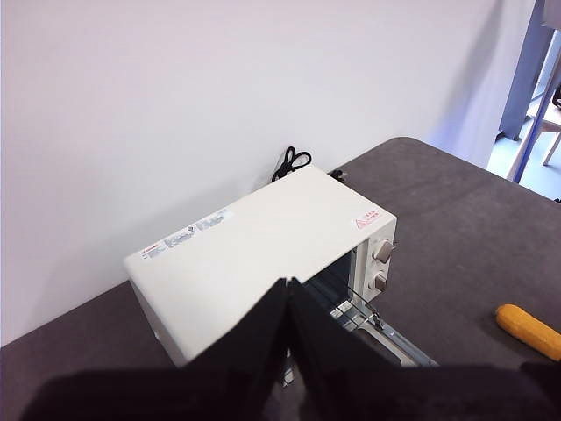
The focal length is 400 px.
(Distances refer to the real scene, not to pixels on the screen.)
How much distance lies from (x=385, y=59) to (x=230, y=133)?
464 millimetres

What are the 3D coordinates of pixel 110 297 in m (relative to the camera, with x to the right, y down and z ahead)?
(-0.353, 0.173, 0.797)

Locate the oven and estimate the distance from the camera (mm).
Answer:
(262, 237), 598 mm

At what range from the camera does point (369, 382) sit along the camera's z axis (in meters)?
0.054

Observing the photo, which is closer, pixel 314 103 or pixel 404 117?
pixel 314 103

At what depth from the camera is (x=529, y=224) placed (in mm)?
876

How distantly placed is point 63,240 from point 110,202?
0.101 metres

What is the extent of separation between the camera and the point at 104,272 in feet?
2.586

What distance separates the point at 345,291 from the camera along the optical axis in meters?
0.692

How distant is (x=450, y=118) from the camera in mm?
1373

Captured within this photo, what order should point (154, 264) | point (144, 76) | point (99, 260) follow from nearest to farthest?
point (154, 264) → point (144, 76) → point (99, 260)

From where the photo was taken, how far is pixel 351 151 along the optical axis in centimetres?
110.4

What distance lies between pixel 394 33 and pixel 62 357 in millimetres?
991

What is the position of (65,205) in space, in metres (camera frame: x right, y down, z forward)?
(-0.371, -0.009, 0.670)

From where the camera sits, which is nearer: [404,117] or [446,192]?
[446,192]

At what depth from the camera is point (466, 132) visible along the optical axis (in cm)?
150.9

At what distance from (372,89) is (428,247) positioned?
0.438m

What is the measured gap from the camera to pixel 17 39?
0.519 m
